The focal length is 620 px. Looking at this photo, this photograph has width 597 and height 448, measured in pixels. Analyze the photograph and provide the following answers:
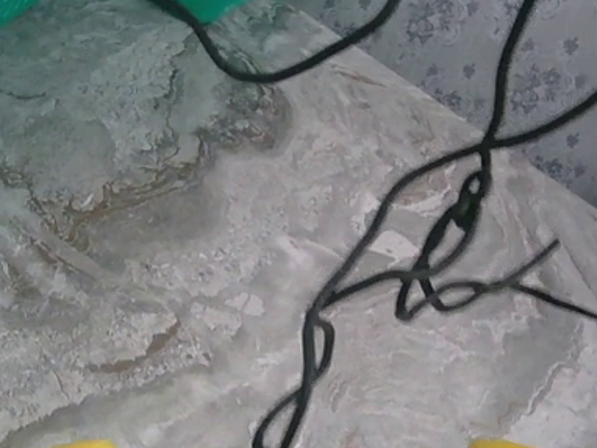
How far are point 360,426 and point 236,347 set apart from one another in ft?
0.18

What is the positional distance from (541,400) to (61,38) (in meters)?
0.30

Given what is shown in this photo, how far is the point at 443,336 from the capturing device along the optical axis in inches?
11.47

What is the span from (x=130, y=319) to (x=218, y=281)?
0.04 metres

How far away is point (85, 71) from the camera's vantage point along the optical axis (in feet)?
1.00

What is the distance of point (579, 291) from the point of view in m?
0.39

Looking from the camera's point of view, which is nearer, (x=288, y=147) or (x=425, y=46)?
(x=288, y=147)

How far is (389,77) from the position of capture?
19.62 inches

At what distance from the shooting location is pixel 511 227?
1.352 ft

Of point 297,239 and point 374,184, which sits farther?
point 374,184

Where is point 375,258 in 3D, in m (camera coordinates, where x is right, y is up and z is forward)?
(0.039, -0.017, 0.310)

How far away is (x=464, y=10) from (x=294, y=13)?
161 mm

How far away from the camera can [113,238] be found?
0.23 meters

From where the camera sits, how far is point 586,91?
0.55 meters

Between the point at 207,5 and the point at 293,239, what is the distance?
7.17 inches

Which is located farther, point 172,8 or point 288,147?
point 172,8

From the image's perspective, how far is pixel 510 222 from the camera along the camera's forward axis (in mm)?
417

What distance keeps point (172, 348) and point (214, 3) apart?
0.25 metres

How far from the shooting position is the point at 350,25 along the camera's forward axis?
587mm

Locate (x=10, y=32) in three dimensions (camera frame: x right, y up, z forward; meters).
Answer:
(-0.141, 0.094, 0.297)

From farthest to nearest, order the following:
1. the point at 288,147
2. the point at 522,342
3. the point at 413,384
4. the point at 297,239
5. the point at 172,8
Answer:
the point at 172,8
the point at 288,147
the point at 522,342
the point at 297,239
the point at 413,384

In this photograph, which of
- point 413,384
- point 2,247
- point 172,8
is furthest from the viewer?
point 172,8

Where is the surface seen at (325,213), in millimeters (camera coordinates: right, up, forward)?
(14, 5, 318)
